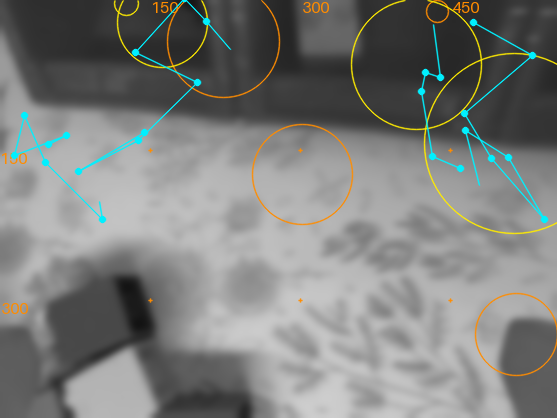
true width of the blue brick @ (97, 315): 32 millimetres
